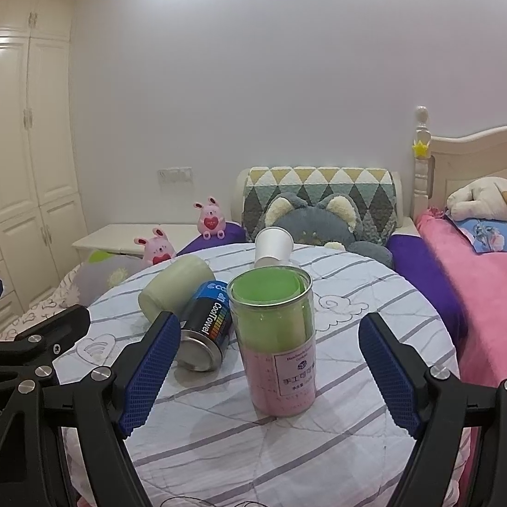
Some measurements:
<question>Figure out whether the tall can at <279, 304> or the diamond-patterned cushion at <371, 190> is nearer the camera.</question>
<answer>the tall can</answer>
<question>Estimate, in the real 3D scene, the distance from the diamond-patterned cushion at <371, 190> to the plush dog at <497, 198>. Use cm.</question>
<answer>about 56.4cm</answer>
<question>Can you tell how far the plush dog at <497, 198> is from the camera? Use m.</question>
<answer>about 0.870m</answer>
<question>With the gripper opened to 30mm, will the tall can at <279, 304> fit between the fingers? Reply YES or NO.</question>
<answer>NO</answer>
